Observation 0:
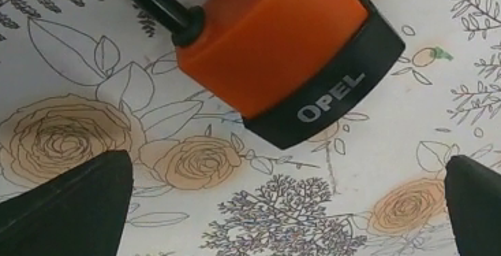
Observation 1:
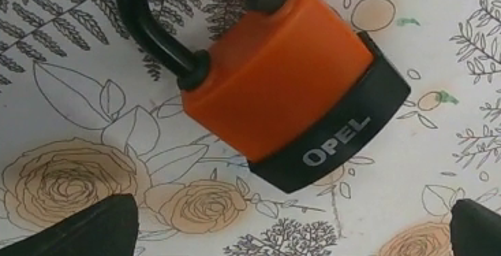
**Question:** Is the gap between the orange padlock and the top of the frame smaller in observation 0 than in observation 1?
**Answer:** yes

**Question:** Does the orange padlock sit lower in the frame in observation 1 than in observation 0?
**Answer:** yes

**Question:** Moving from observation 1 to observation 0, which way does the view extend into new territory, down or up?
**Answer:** down

